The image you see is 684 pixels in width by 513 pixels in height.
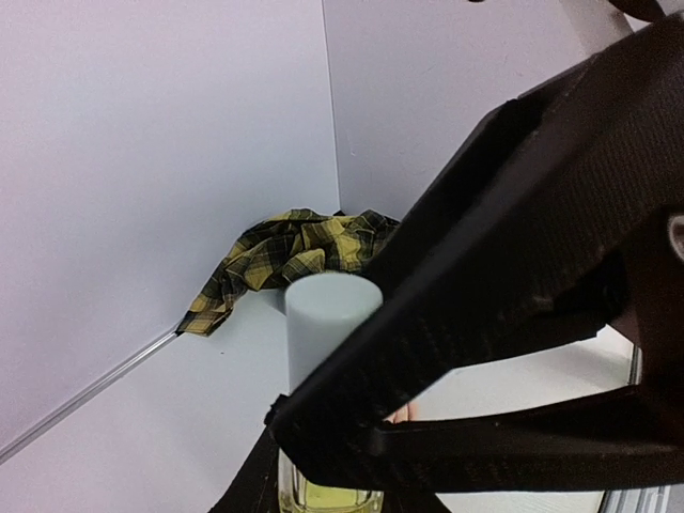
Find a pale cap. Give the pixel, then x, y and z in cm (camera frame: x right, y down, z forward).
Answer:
(329, 321), at (0.0, 1.1, 5.3)

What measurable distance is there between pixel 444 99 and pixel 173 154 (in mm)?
499

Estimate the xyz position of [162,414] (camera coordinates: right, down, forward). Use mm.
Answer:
(-257, 249, 474)

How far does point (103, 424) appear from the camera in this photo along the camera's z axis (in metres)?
0.45

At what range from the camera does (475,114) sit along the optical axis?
0.60 m

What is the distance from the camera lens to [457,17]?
527 mm

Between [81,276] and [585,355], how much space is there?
825 mm

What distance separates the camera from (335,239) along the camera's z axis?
25.10 inches

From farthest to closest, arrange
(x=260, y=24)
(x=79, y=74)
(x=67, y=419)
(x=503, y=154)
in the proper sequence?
(x=260, y=24), (x=67, y=419), (x=79, y=74), (x=503, y=154)

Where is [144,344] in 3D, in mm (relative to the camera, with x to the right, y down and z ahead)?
(-356, 179, 614)

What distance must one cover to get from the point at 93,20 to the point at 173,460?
24.79 inches

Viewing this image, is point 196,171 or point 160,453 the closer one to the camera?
point 160,453

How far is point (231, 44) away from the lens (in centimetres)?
56.3

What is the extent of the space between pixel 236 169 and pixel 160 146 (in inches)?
6.59

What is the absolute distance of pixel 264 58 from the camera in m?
0.63

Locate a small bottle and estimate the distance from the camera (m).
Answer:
(313, 494), 0.062 m

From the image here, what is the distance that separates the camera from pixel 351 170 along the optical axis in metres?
0.87

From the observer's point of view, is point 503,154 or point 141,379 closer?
point 503,154

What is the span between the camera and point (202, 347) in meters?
0.59
